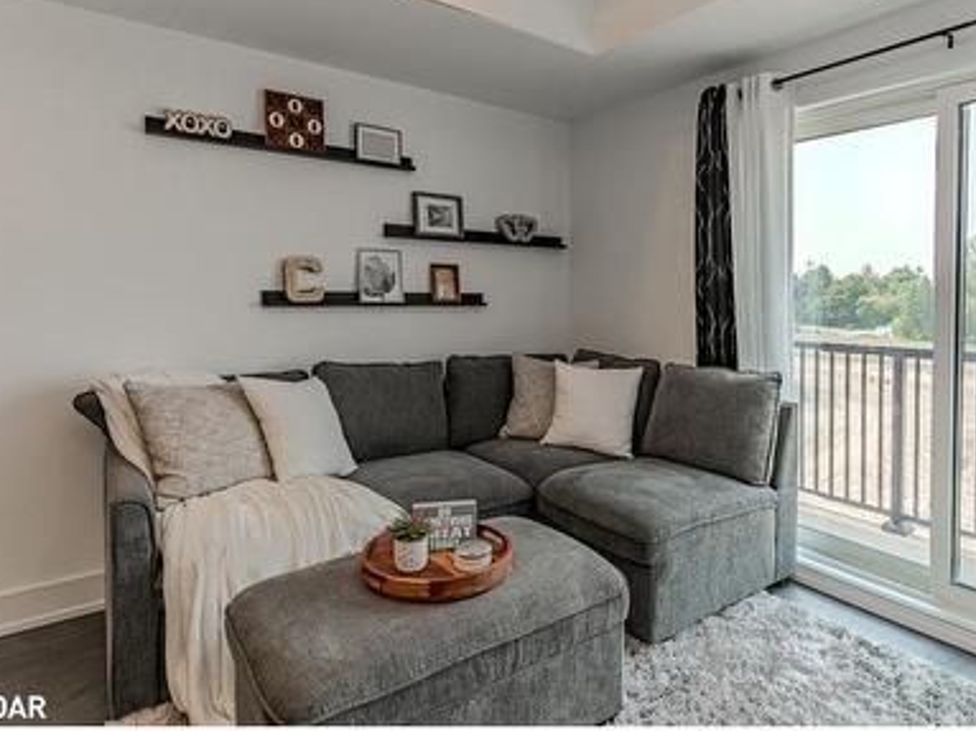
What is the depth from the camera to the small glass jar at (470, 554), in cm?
155.9
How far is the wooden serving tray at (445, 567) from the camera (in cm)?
149.0
